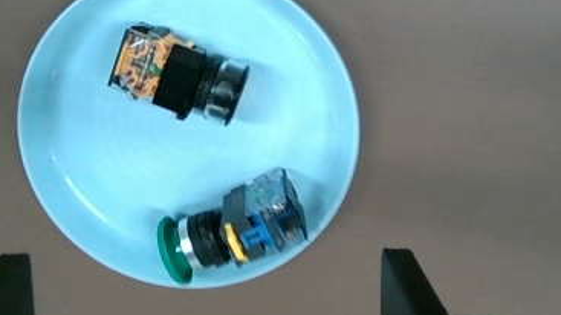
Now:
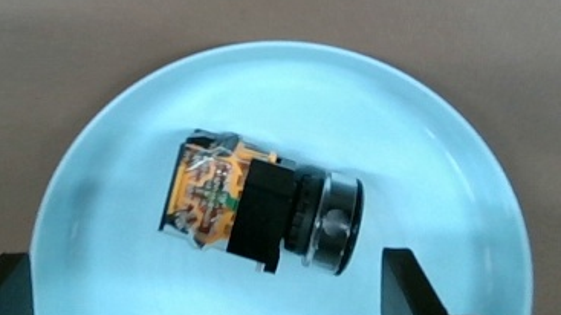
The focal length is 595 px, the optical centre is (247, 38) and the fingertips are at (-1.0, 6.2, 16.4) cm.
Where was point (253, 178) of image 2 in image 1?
[174, 56]
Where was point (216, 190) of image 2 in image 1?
[148, 62]
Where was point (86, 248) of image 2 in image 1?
[58, 97]
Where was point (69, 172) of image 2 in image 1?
[48, 44]
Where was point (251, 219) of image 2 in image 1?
[170, 83]
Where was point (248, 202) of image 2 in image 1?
[168, 72]
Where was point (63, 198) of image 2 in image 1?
[43, 62]
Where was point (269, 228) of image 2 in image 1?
[181, 90]
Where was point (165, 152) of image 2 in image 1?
[116, 33]
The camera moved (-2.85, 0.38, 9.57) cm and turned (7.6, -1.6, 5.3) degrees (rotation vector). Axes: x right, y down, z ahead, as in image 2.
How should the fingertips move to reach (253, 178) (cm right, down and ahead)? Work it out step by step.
Same point in image 1: (174, 56)
Lens distortion: small
Corrected for the turn = (174, 56) rotated by (-7.6, 1.6, -5.3) degrees = (196, 142)
Parallax in x = 196 - 253 = -57 px
Pixels from centre = 196 - 247 = -51 px
Depth = (focal length * move right - pixels from centre * move ahead) / parallax = (595 * (-2.85) - (-51) * 9.57) / (-57) = (-1695.75 - (-488.07)) / (-57) = -1207.68 / (-57) = 21.2 cm
Right of the camera = (x - centre x) * depth / focal length = (253 - 247) * 21.2 / 595 = 0.2 cm
Down from the camera = (y - centre y) * depth / focal length = (178 - 38) * 21.2 / 595 = 5.0 cm
Offset = (right, down, depth) - fingertips = (0.2, 5.0, 21.2) - (-1.0, 6.2, 16.4) = (1.2, -1.2, 4.8) cm
Between the fingers? no
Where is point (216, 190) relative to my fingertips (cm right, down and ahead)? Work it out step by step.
Same point in image 1: (148, 62)
Lens distortion: small
Corrected for the turn = (148, 62) rotated by (-7.6, 1.6, -5.3) degrees = (170, 150)
Parallax in x = 170 - 216 = -46 px
Pixels from centre = 170 - 247 = -77 px
Depth = (focal length * move right - pixels from centre * move ahead) / parallax = (595 * (-2.85) - (-77) * 9.57) / (-46) = (-1695.75 - (-736.89)) / (-46) = -958.86 / (-46) = 20.8 cm
Right of the camera = (x - centre x) * depth / focal length = (216 - 247) * 20.8 / 595 = -1.1 cm
Down from the camera = (y - centre y) * depth / focal length = (190 - 38) * 20.8 / 595 = 5.3 cm
Offset = (right, down, depth) - fingertips = (-1.1, 5.3, 20.8) - (-1.0, 6.2, 16.4) = (-0.1, -0.9, 4.4) cm
Between the fingers? no
